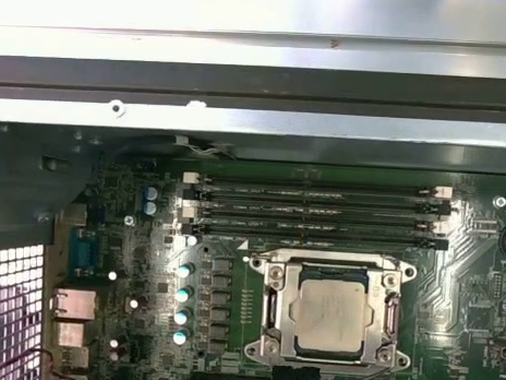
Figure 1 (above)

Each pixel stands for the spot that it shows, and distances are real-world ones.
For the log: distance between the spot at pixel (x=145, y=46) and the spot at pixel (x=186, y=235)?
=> 13.9 cm.
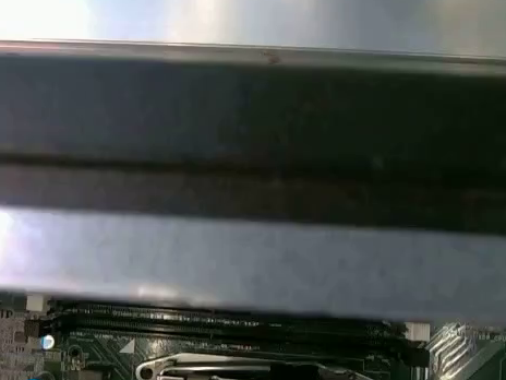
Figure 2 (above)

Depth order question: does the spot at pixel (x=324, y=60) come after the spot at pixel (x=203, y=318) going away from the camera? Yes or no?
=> Yes.
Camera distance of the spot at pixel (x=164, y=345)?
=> 17.8 cm.
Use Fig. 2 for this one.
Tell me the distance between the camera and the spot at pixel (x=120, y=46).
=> 22.4 cm.
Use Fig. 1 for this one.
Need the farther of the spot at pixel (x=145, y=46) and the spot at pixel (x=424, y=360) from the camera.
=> The spot at pixel (x=145, y=46).
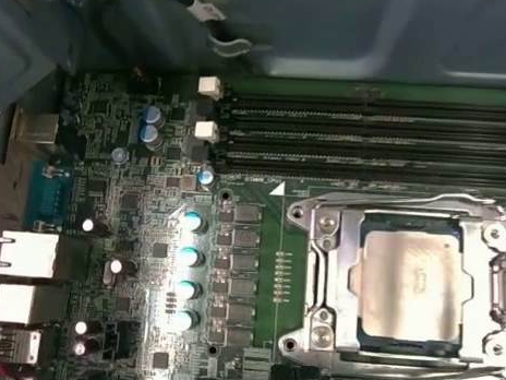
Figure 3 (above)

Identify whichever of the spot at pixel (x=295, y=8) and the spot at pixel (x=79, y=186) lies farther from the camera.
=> The spot at pixel (x=79, y=186).
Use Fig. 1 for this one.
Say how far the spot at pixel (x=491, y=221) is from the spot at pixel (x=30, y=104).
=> 25.1 cm.
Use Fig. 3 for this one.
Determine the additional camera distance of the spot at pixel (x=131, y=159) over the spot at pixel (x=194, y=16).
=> 3.2 cm.
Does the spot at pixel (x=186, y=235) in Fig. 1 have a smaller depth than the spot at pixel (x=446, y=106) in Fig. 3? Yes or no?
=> No.
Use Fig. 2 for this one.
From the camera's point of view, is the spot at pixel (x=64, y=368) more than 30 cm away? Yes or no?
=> No.
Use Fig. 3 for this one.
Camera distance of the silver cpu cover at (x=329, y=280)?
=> 17.5 cm.
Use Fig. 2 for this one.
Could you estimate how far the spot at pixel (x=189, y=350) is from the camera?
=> 17.7 cm.
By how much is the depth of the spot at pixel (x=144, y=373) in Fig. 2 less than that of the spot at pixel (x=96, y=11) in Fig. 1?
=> 12.8 cm.
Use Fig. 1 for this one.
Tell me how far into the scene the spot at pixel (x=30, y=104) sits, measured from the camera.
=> 12.7 cm.
